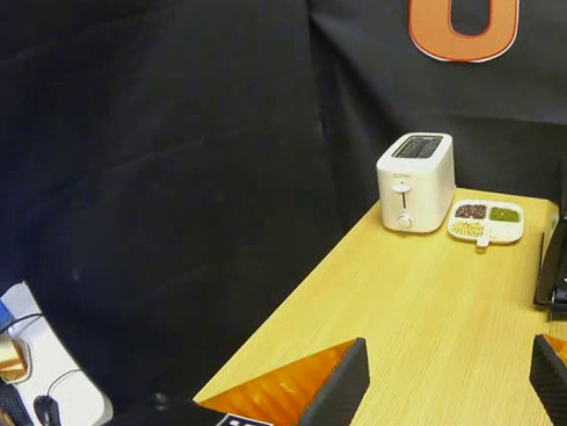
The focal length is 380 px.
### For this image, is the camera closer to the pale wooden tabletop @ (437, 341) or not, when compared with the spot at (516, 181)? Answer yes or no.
Yes.

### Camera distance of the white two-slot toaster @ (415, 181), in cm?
61.8 centimeters.

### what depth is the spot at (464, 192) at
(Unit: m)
0.790 meters.

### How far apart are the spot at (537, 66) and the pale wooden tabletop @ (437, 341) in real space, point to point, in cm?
69.7 centimeters.

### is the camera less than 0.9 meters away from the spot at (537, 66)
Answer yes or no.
Yes.

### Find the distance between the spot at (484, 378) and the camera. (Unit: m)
0.367 meters.

